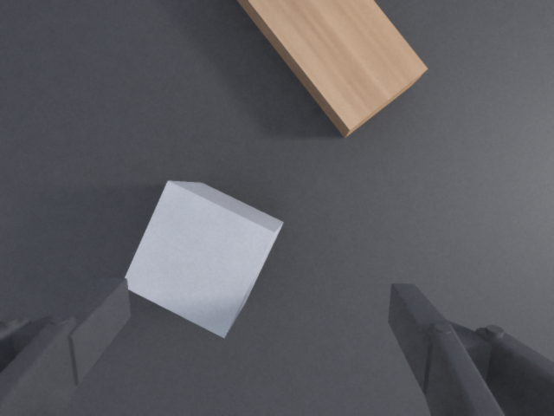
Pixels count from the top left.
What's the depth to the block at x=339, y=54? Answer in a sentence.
Looking through the camera, the block at x=339, y=54 is about 18.4 cm away.
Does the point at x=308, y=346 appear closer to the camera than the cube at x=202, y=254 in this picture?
No.
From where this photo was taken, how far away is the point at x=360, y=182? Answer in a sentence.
From the lens, the point at x=360, y=182 is about 21.4 cm away.
